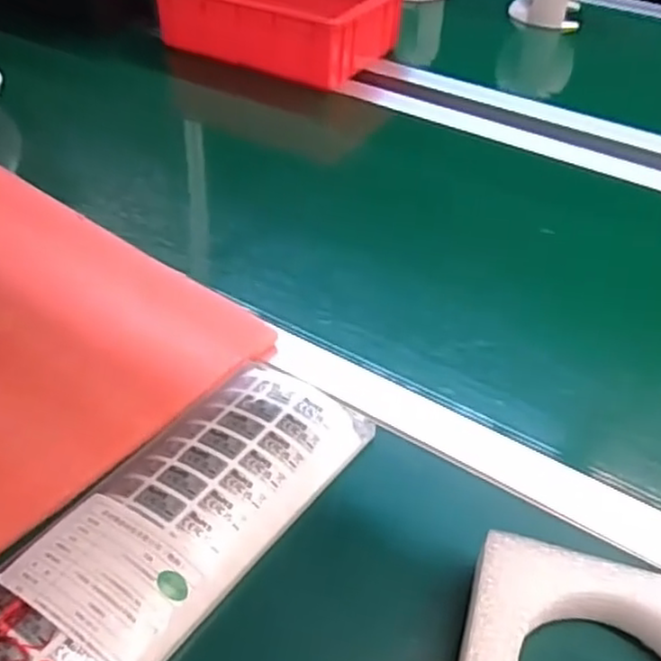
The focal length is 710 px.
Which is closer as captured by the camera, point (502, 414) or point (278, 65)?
point (502, 414)

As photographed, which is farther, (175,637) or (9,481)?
(9,481)

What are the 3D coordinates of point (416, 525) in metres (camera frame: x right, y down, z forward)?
(0.053, 0.121, 0.430)

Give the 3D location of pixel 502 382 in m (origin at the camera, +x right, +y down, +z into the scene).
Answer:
(0.131, 0.040, 0.541)

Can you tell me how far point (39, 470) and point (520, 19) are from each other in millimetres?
1004

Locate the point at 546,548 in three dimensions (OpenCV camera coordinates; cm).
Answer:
(11.9, 12.0, 38.3)

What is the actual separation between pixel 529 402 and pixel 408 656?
222 millimetres

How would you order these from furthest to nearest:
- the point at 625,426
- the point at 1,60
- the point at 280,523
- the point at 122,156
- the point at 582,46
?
the point at 582,46
the point at 122,156
the point at 1,60
the point at 625,426
the point at 280,523

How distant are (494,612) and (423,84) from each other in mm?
788

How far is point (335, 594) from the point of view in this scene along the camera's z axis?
1.289ft

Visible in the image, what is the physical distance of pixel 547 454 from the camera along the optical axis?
488 millimetres

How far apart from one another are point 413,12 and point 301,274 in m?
0.705

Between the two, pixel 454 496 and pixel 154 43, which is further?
pixel 154 43

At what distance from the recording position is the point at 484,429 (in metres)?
0.498

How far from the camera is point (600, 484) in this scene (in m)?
0.459

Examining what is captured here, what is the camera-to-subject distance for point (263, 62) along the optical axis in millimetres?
941

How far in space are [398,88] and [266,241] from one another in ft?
1.262

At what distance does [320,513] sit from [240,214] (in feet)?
1.347

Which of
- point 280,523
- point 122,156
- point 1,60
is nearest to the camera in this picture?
point 280,523

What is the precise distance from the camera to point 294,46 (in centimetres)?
89.8

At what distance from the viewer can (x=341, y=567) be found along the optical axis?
1.331 ft

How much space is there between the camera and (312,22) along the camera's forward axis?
87.0 centimetres

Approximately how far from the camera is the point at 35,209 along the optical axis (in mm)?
639
